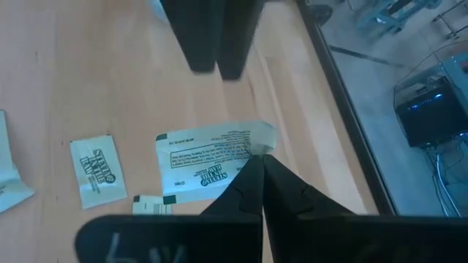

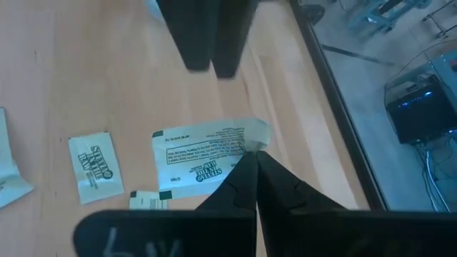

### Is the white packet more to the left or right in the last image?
left

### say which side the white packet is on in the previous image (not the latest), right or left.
left

